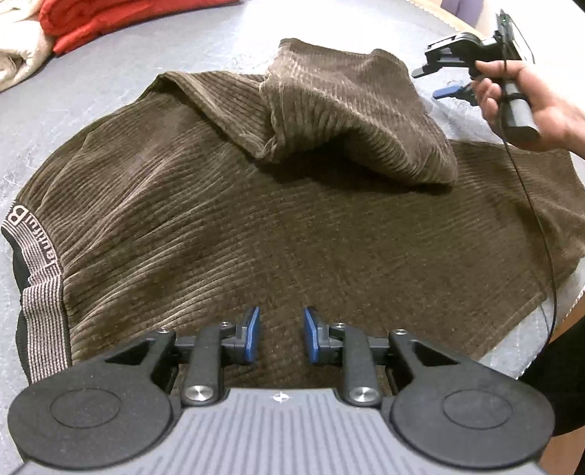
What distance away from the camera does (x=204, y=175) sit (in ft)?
0.81

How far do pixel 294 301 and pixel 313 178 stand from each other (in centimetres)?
12.0

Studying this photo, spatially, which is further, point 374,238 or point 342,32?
point 342,32

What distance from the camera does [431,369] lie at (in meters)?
0.06

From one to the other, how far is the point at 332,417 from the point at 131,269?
0.665ft

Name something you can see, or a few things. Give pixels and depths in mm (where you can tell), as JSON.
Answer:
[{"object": "striped waistband", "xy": [40, 290]}, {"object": "grey mattress", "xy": [104, 81], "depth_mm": 337}]

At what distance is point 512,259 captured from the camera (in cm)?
25.0

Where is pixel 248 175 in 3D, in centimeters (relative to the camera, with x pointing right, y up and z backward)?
(-4.1, 5.8, -25.2)

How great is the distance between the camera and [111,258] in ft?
0.63

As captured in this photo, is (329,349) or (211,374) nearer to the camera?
(211,374)

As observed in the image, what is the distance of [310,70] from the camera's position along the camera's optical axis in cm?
33.5

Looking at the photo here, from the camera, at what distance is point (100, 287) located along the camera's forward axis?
0.18 metres

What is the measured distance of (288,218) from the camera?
0.24 meters

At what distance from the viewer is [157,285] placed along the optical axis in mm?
197

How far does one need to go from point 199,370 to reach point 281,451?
35 mm

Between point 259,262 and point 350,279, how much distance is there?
7.6 cm

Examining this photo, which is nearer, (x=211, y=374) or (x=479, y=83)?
(x=211, y=374)

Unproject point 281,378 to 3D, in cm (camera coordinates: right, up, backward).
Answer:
(-0.7, -10.0, -17.7)
